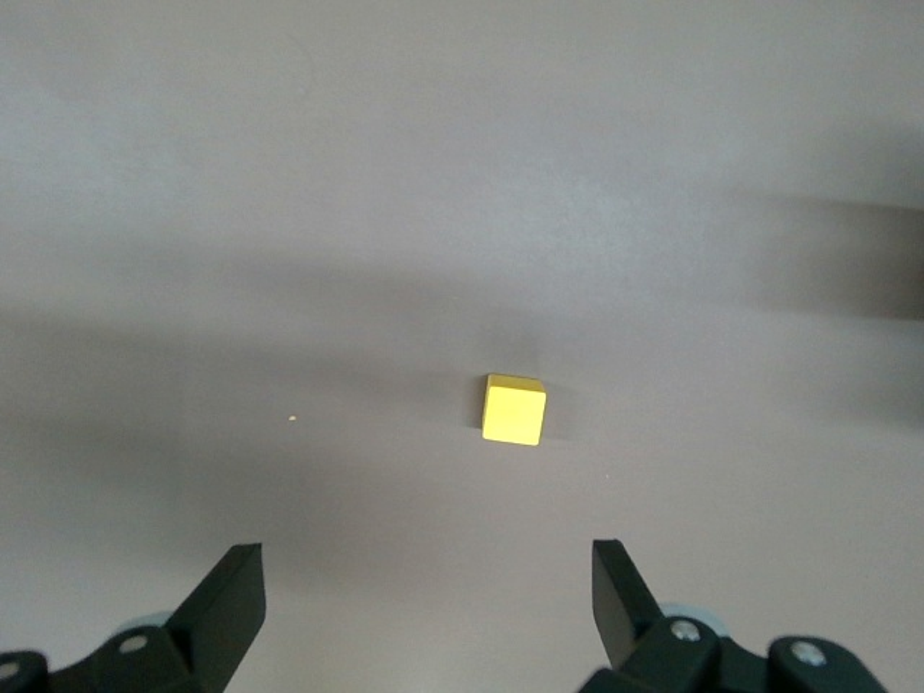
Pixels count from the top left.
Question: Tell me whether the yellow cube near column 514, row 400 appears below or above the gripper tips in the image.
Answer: Above

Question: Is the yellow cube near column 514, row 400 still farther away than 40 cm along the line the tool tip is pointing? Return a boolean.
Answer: False

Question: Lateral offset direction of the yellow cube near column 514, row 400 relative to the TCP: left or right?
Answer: Right

